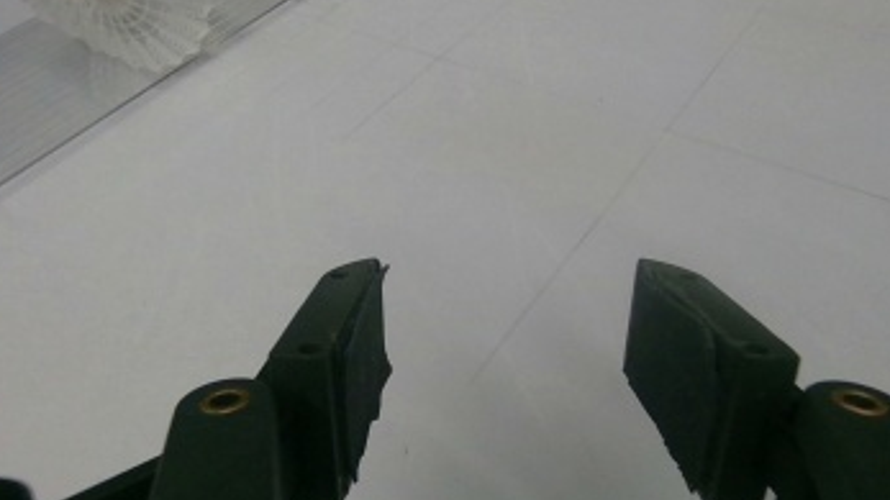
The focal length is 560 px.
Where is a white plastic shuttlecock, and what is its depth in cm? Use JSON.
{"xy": [142, 21], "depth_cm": 31.3}
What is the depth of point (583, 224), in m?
0.202
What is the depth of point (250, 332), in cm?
19.3
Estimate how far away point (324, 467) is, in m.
0.074
